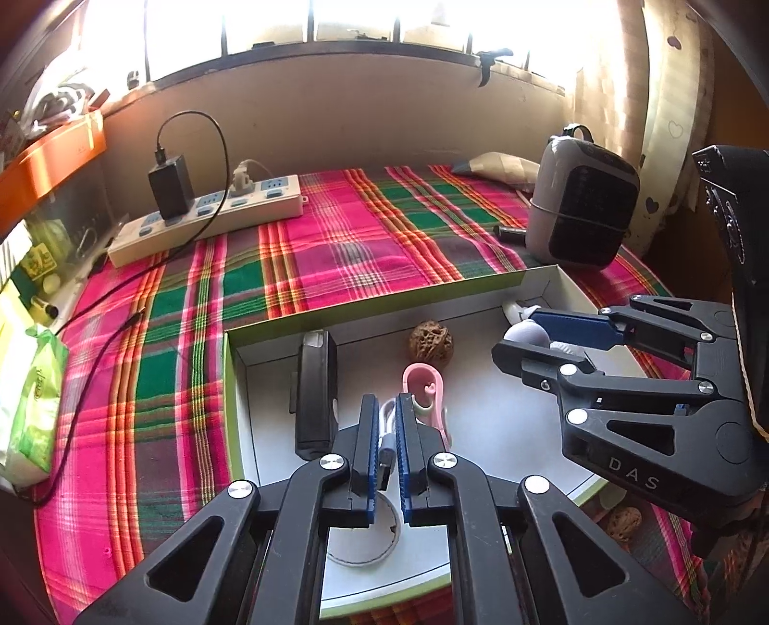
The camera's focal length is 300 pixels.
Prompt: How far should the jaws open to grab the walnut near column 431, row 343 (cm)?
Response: 2.6

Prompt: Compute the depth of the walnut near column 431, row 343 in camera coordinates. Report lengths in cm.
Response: 16.0

